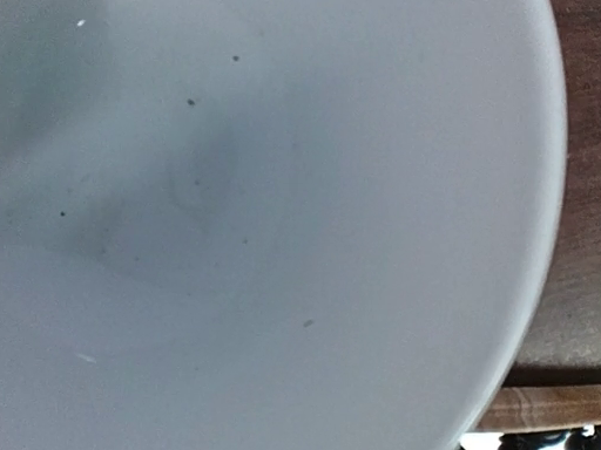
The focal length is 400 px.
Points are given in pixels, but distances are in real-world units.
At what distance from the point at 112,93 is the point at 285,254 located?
5.7cm

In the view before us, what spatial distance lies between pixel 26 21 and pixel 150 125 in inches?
2.26

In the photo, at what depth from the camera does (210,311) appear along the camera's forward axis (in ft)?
0.251

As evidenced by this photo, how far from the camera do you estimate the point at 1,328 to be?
0.224ft

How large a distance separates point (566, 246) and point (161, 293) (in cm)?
9.8

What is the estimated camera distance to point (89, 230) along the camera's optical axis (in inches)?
3.37

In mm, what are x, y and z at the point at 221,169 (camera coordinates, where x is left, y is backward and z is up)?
(17, -82, 12)

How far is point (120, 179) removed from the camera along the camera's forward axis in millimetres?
85

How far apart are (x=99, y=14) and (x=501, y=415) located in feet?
0.462

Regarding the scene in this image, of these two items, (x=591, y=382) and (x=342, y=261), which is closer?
(x=342, y=261)

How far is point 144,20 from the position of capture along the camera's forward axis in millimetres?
83

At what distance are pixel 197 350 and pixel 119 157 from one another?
4.7 cm

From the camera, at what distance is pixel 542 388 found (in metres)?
0.085

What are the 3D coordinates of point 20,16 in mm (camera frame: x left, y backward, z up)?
(81, -84, 60)

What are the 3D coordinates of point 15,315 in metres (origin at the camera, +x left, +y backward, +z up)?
(0.065, -0.072, -0.019)

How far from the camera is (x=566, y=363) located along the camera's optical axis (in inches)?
3.42

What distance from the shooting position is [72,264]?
0.275ft

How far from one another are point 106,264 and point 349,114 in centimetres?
6.3

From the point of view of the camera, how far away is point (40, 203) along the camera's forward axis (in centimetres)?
8.5
